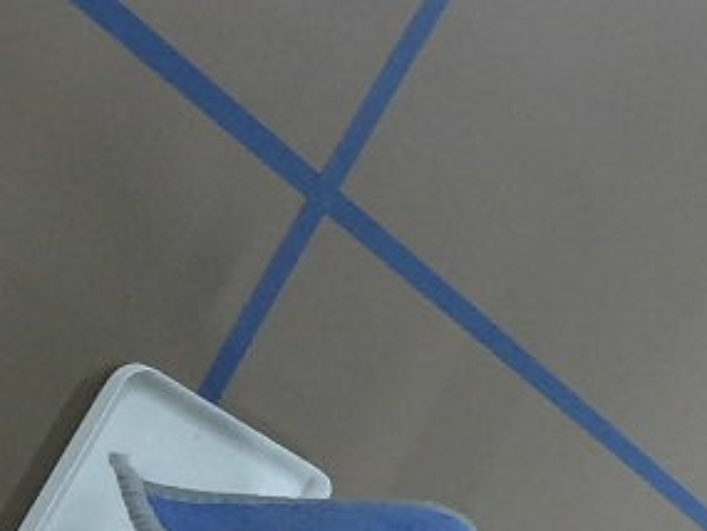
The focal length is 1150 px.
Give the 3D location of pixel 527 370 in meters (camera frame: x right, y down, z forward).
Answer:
(0.074, 0.046, 0.502)

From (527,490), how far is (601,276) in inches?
3.94

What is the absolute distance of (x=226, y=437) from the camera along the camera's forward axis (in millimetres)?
402

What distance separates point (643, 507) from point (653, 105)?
0.195 metres

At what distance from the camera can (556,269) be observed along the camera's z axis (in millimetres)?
502

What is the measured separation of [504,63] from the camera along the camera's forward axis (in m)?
0.462

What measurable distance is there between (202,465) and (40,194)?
0.368ft

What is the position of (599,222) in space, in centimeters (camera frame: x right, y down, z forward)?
(10.6, -1.9, 51.5)

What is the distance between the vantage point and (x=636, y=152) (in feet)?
1.712

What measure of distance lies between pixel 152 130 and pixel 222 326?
73 millimetres

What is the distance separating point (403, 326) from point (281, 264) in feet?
0.217

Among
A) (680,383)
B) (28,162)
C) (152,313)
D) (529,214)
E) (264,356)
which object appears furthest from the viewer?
(680,383)

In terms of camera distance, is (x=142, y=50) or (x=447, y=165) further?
(x=447, y=165)

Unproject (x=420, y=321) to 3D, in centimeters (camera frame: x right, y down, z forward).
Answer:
(2.6, 2.2, 45.7)

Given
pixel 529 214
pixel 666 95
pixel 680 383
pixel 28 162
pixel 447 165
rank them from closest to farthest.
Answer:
pixel 28 162
pixel 447 165
pixel 529 214
pixel 666 95
pixel 680 383

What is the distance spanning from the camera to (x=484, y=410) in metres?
0.490

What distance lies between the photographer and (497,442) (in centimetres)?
49.8

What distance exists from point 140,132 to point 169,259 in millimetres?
43

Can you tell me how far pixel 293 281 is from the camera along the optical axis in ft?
1.360

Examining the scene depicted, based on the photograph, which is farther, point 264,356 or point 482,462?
point 482,462

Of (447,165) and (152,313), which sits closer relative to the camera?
(152,313)

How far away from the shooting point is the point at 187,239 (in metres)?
0.383

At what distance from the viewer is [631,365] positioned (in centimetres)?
54.6
